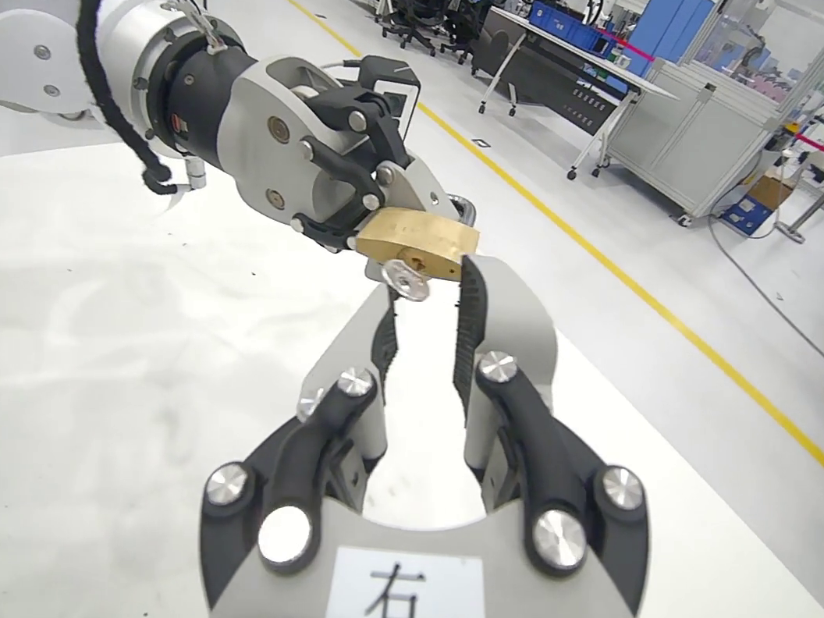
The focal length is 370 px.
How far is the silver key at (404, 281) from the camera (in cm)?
15.5
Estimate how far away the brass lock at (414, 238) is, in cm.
15.5
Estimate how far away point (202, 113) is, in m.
0.164
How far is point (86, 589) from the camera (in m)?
0.199
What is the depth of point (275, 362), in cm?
33.2
